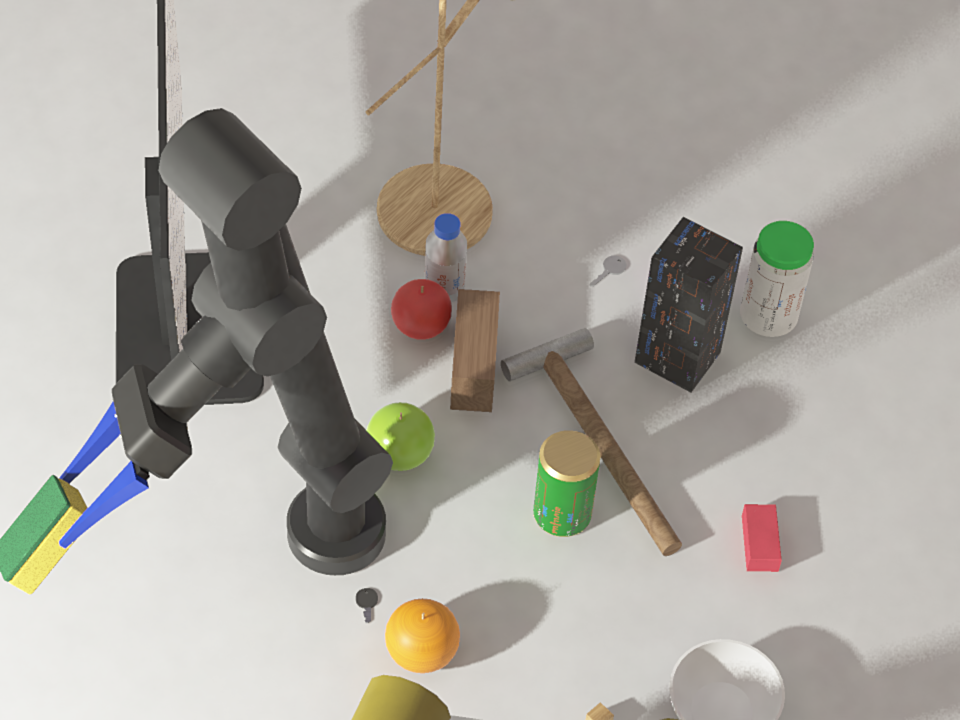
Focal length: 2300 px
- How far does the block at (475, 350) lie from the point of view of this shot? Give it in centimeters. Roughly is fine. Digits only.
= 263
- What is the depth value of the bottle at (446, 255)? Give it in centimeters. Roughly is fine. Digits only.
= 267
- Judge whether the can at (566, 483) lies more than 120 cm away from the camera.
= Yes.
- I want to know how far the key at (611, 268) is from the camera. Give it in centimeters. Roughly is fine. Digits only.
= 278
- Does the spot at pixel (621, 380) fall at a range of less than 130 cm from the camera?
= No.
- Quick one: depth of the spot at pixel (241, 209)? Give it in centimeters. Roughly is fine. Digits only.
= 191
